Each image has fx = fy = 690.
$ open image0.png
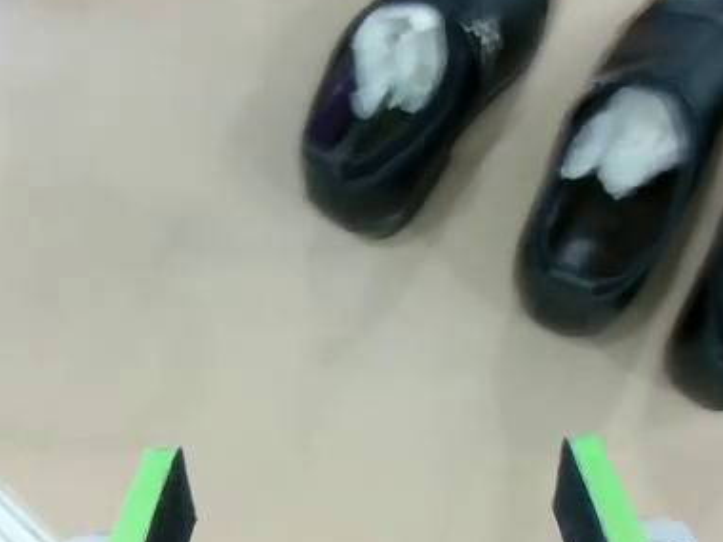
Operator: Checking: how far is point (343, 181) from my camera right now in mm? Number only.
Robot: 355
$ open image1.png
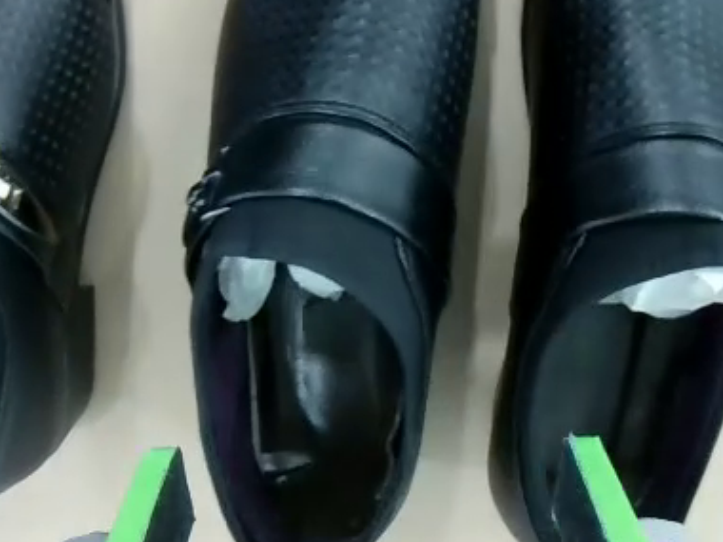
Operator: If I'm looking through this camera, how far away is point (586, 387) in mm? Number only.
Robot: 229
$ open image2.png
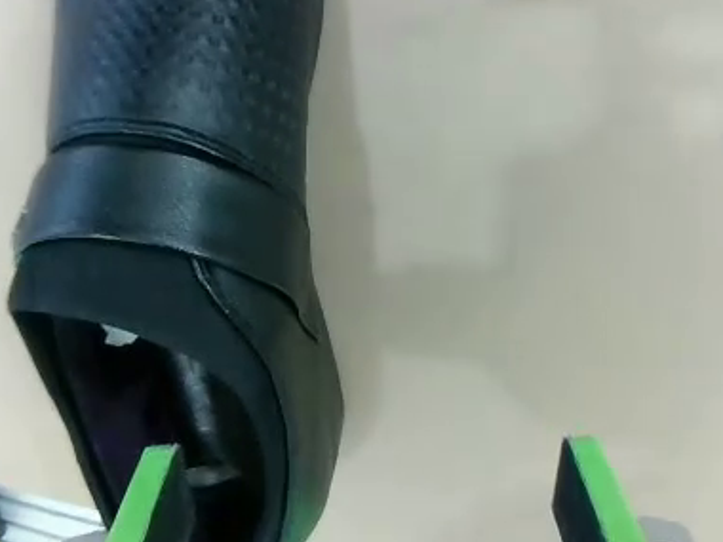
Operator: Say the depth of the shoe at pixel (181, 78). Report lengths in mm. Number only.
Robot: 154
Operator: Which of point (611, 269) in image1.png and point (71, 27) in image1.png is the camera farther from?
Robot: point (71, 27) in image1.png
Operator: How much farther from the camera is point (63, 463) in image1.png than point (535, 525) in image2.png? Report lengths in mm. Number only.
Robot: 42
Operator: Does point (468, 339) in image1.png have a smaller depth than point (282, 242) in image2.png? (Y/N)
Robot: N
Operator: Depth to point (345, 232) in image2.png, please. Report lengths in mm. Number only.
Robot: 231
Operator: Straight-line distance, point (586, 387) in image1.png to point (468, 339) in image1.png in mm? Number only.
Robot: 56
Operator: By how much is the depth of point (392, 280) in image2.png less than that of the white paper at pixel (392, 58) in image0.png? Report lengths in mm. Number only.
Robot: 143
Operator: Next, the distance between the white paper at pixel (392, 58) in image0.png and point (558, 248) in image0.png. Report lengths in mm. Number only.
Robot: 140
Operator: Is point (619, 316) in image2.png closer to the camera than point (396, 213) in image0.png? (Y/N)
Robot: Y
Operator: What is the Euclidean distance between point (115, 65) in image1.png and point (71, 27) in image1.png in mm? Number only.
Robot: 27
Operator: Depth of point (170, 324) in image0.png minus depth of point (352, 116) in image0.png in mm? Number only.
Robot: 90
